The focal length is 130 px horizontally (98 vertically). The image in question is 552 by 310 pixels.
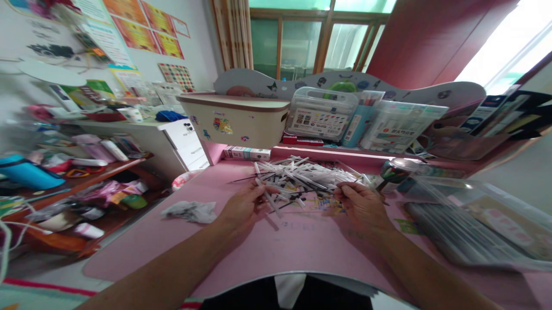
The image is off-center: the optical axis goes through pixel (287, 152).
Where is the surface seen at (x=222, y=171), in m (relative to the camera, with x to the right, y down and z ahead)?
(-0.220, 0.085, 0.455)

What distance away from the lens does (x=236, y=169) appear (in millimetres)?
471

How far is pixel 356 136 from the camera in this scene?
37.5 centimetres

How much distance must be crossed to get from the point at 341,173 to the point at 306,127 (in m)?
0.23

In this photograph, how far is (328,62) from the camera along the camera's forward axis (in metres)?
2.83

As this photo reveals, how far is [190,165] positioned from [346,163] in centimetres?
107.3

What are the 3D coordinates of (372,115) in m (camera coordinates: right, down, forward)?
(0.220, -0.130, 0.344)

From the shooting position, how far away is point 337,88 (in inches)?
14.06

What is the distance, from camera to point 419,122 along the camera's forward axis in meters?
0.30

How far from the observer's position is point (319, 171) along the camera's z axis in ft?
1.47

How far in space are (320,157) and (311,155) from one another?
0.130ft

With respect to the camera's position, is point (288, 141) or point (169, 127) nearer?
point (288, 141)

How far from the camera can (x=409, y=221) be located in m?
0.33

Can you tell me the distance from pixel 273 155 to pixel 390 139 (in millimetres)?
380

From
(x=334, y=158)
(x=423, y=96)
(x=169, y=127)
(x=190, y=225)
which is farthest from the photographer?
(x=169, y=127)

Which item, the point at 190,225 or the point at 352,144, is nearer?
the point at 190,225

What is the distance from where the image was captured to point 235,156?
0.54 meters

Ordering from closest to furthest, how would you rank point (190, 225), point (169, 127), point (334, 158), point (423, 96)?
point (190, 225)
point (423, 96)
point (334, 158)
point (169, 127)

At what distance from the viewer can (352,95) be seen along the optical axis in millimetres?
332

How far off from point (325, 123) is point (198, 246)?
402 mm

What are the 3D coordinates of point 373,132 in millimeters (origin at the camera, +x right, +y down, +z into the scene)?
(218, -68, 339)

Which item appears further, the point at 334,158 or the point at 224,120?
the point at 334,158

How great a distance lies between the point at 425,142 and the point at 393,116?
0.17m
